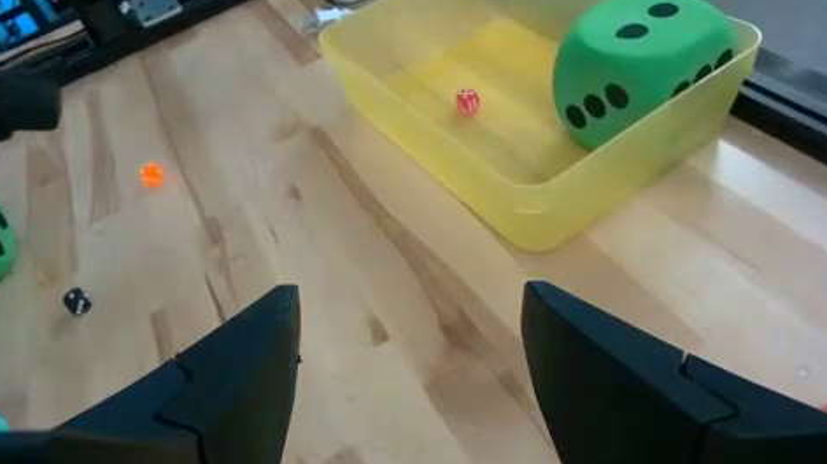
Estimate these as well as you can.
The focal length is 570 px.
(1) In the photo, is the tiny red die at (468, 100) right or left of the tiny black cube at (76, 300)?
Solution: Right
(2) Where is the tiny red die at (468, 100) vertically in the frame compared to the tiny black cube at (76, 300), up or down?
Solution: Up
